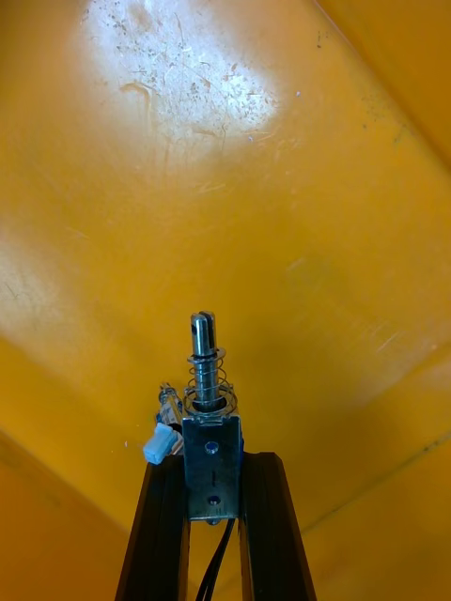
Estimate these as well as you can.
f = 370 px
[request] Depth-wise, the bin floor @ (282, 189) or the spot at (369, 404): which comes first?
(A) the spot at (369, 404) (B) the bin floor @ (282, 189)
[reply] B
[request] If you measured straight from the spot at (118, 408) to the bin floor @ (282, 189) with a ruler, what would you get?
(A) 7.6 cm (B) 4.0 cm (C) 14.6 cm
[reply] C
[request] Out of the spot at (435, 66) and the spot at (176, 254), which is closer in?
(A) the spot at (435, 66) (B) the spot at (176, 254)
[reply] A
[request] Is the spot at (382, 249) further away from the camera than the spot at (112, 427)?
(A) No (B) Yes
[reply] A
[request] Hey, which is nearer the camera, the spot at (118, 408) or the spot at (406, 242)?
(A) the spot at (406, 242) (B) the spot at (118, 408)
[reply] A
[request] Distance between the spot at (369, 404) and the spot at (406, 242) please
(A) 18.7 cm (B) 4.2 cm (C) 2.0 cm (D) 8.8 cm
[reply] D
